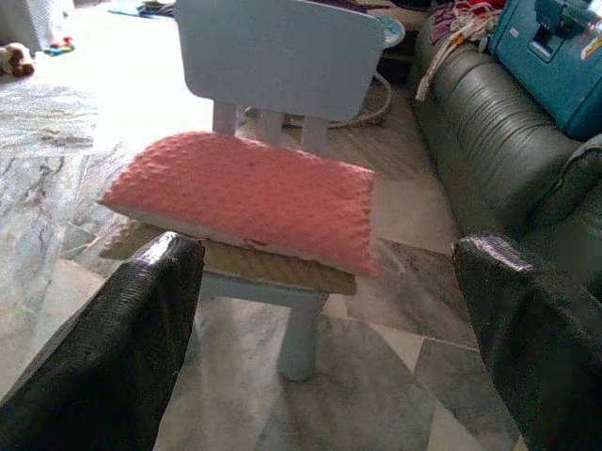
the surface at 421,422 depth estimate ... 810 mm
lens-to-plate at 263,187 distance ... no plate in view
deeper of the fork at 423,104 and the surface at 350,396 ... no fork in this image
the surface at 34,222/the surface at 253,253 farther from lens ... the surface at 34,222
